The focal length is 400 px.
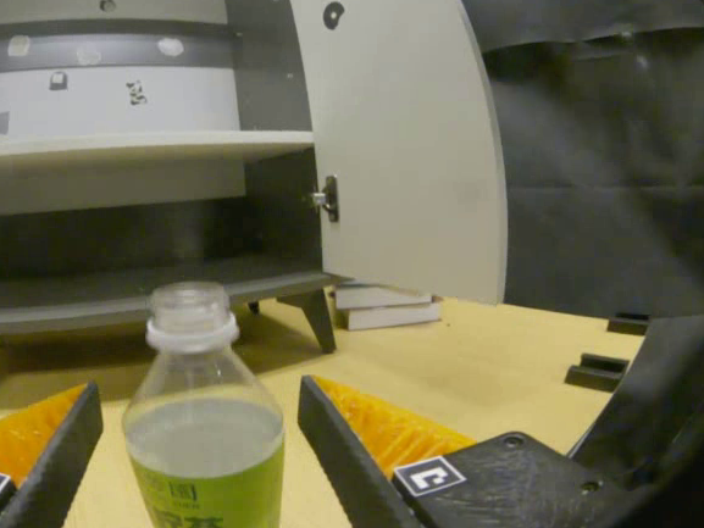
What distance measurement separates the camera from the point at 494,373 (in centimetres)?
49.7

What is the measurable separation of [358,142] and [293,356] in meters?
0.336

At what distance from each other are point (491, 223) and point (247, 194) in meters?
0.453

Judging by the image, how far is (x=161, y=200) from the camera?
1.839 ft

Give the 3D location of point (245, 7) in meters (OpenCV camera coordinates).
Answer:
(-0.143, -0.504, 0.527)

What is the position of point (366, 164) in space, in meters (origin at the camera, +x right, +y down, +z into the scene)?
(0.019, -0.117, 0.403)

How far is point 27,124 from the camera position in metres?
0.413

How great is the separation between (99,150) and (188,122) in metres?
0.328

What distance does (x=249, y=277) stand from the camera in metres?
0.482

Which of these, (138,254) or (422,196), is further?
(138,254)

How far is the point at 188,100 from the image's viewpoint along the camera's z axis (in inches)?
23.10

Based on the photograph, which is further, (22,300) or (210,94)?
(210,94)

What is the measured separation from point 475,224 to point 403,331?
0.350 meters

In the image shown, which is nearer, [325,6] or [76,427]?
[76,427]

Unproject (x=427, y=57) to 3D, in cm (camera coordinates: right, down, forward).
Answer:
(8.5, -19.8, 30.4)

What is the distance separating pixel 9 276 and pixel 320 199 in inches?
18.98

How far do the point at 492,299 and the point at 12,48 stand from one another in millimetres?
780

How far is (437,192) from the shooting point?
0.344 m

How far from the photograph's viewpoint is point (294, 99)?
19.14 inches

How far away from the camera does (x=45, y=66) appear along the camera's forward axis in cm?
40.6

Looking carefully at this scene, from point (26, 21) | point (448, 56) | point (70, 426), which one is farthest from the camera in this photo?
point (26, 21)

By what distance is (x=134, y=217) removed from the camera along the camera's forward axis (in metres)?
0.539

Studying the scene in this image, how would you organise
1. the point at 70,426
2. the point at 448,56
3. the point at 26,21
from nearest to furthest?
the point at 70,426
the point at 448,56
the point at 26,21
